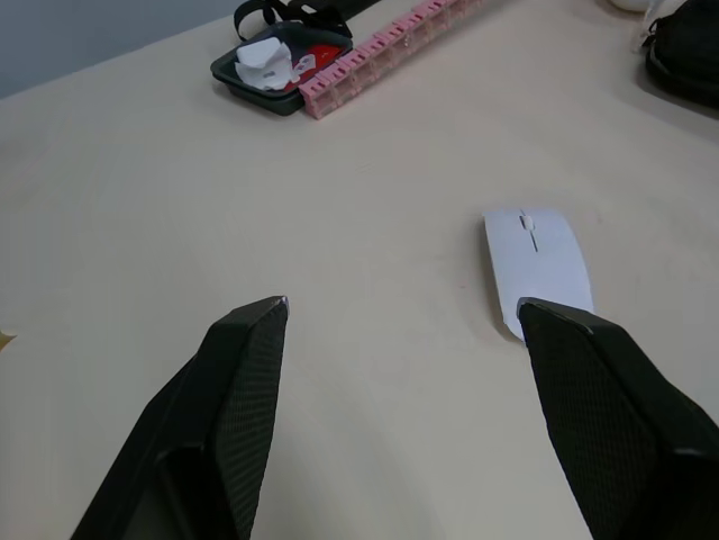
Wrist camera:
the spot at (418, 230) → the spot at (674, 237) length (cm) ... 17.1
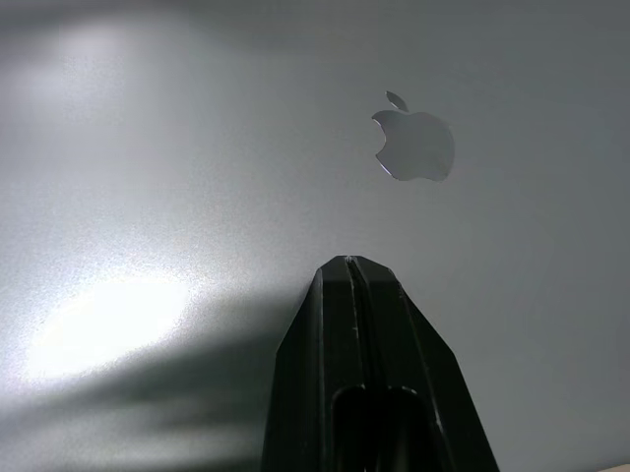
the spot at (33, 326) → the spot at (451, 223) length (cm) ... 11.1
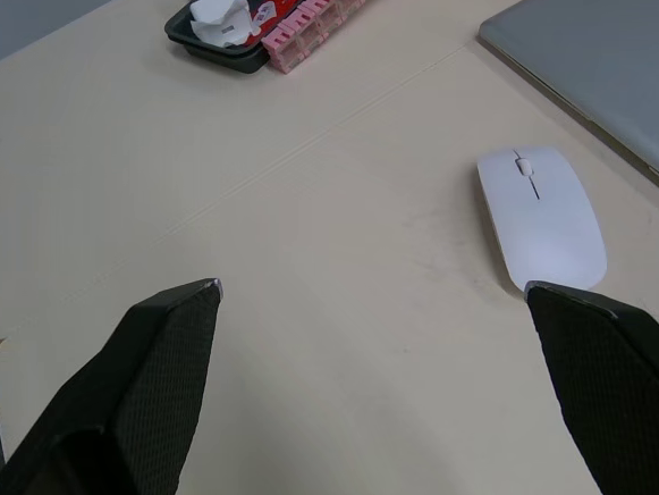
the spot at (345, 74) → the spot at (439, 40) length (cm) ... 9.0
